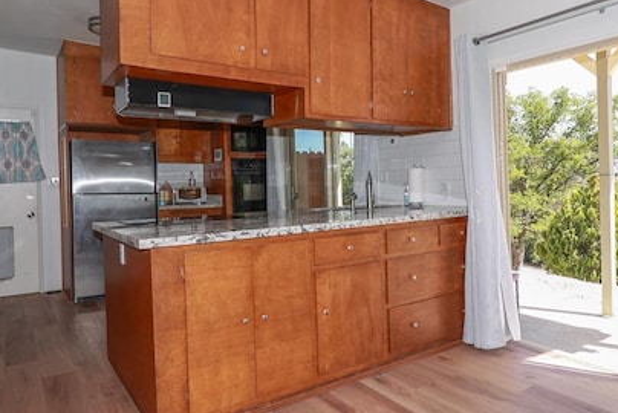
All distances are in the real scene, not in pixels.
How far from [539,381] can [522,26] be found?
7.32ft

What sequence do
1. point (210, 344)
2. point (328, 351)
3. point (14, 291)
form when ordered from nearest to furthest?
point (210, 344), point (328, 351), point (14, 291)

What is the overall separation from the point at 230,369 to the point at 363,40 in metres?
2.14

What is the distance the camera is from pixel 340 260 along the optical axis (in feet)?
8.19

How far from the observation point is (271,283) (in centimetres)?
223

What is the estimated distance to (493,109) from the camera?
319cm

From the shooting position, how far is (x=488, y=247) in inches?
120

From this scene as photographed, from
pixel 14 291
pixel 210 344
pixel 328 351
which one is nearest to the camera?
pixel 210 344

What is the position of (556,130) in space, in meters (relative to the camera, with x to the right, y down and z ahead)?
(3.02, -0.93, 5.39)

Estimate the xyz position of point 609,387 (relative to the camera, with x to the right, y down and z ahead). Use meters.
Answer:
(1.67, 1.01, 2.47)

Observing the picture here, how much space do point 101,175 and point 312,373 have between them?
10.4 ft

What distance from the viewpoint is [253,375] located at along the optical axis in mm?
2190

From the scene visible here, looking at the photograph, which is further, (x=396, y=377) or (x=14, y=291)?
(x=14, y=291)

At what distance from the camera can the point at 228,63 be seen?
228cm

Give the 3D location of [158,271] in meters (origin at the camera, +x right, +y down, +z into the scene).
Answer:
(-0.65, 0.28, 1.91)

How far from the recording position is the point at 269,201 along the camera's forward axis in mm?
4642

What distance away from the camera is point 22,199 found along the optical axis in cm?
465

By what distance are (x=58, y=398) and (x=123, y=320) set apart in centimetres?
56

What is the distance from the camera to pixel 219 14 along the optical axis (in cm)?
224

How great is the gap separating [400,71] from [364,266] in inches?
56.2

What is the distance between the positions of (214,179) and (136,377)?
299cm

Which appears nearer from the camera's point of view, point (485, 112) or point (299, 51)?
point (299, 51)

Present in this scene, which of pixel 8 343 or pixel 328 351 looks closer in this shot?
pixel 328 351
